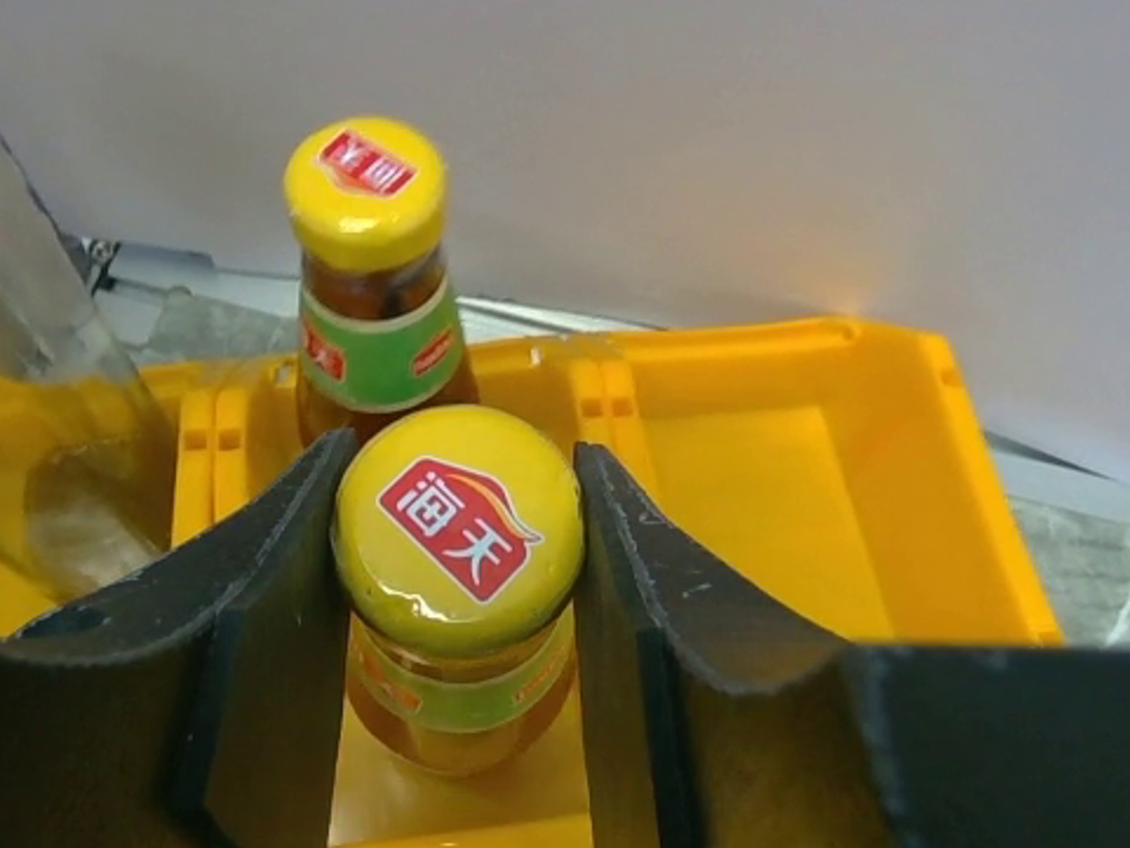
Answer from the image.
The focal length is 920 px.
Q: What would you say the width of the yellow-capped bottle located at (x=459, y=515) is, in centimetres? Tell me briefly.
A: The yellow-capped bottle located at (x=459, y=515) has a width of 2.8 centimetres.
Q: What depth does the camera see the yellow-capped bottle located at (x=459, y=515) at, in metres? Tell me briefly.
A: Along the camera's viewing axis, the yellow-capped bottle located at (x=459, y=515) is 0.116 metres out.
